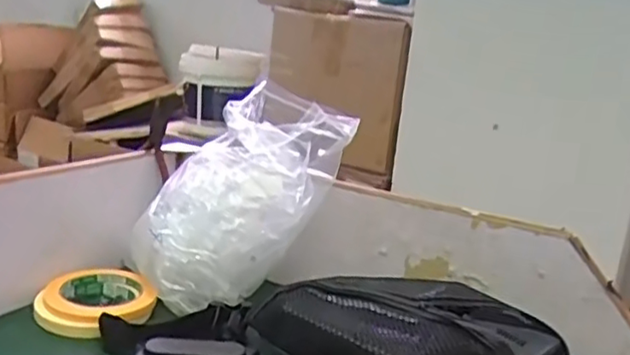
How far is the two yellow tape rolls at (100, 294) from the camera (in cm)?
63.8
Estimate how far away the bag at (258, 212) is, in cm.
67.0
